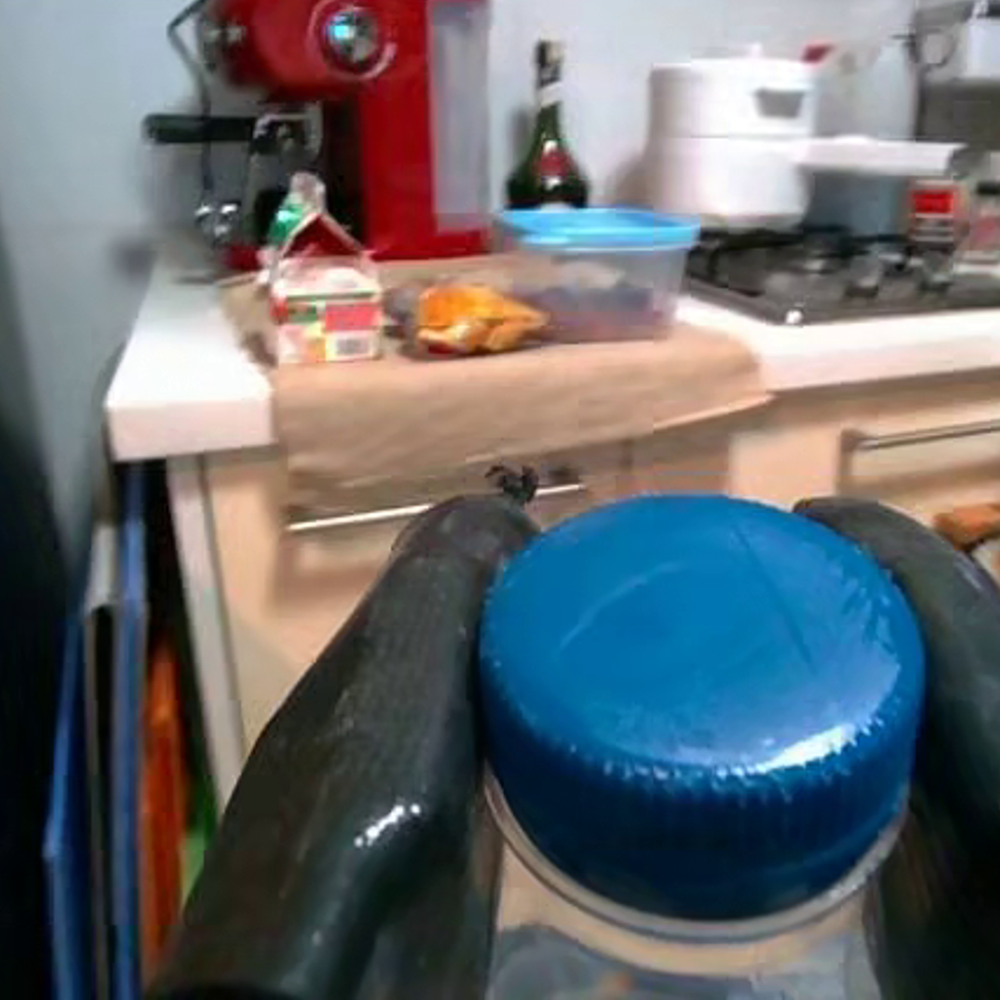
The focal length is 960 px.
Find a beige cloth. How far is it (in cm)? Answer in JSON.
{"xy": [394, 415], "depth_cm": 58.0}
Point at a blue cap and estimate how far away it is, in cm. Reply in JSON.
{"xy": [701, 661], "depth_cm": 6.5}
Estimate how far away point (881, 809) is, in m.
0.062
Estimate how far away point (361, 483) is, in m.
0.587
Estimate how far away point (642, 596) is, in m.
0.071
